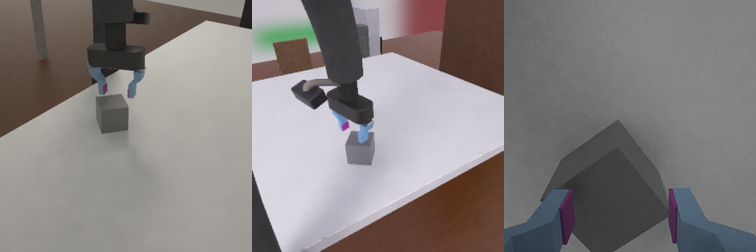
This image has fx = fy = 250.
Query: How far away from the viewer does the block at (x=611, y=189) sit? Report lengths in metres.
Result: 0.152
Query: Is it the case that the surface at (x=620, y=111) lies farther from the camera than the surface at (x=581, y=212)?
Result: yes
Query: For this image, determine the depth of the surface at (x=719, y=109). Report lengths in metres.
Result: 0.199
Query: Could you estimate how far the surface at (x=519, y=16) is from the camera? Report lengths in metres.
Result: 0.174
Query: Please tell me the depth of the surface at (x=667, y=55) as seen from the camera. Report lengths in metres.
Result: 0.185
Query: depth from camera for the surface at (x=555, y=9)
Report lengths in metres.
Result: 0.174
